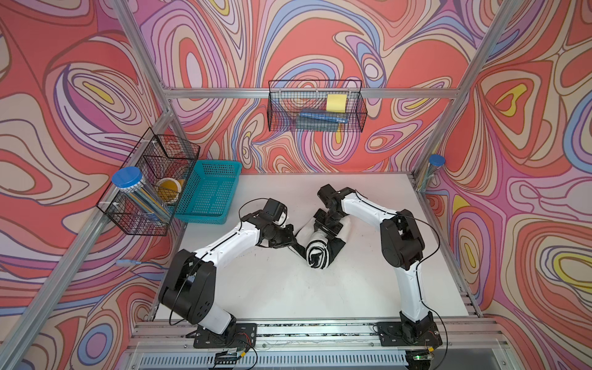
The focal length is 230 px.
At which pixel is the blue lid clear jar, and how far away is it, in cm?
(129, 180), 57.4 cm
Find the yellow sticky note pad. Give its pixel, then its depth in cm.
(335, 103), 90.9 cm
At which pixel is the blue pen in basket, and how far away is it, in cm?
(316, 116), 89.4 cm
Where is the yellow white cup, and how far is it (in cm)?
(169, 191), 71.6 cm
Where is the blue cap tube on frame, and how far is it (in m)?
(435, 162), 1.037 m
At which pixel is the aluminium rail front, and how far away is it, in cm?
(324, 336), 76.0 cm
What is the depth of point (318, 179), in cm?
125.6
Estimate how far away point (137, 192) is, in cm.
60.0
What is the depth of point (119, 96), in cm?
70.8
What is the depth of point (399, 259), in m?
0.558
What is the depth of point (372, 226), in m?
0.631
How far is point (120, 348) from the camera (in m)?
0.705
